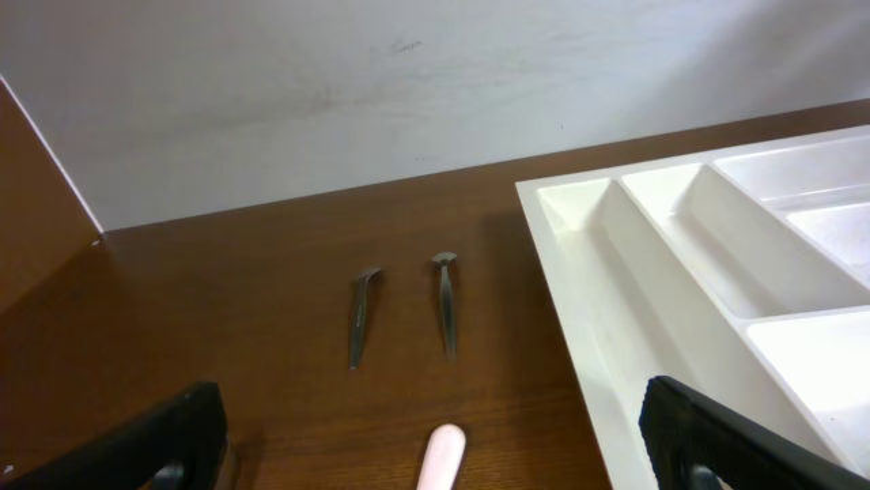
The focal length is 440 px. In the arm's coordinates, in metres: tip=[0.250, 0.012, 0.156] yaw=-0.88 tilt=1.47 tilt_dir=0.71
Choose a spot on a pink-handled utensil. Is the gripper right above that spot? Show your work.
Pink-handled utensil: at (445, 448)
Where the gripper would land: below the image
Gap right in the image ≈ -0.023 m
Gap up in the image ≈ 0.093 m
Image right, in the arm's axes = (cos(yaw), sin(yaw)) = (cos(-0.88), sin(-0.88)) = (0.637, -0.771)
Image up, in the arm's axes = (-sin(yaw), cos(yaw)) = (0.771, 0.637)
Move = gap right × image right + gap up × image up = -0.023 × (0.637, -0.771) + 0.093 × (0.771, 0.637) = (0.057, 0.077) m
Goal = tip + move = (0.250, 0.012) + (0.057, 0.077) = (0.307, 0.089) m
Length of the move = √(0.057² + 0.077²) = 0.096 m
Lined up (within 0.02 m)? 0.096 ≥ 0.02, so no
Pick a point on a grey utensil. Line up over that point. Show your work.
Grey utensil: at (360, 300)
Where the gripper would land: below the image
Gap right in the image ≈ -0.099 m
Gap up in the image ≈ 0.251 m
Image right, in the arm's axes = (cos(yaw), sin(yaw)) = (cos(-0.88), sin(-0.88)) = (0.637, -0.771)
Image up, in the arm's axes = (-sin(yaw), cos(yaw)) = (0.771, 0.637)
Move = gap right × image right + gap up × image up = -0.099 × (0.637, -0.771) + 0.251 × (0.771, 0.637) = (0.130, 0.236) m
Goal = tip + move = (0.250, 0.012) + (0.130, 0.236) = (0.380, 0.248) m
Length of the move = √(0.130² + 0.236²) = 0.269 m
Lined up already (within 0.02 m)? 0.269 ≥ 0.02, so no
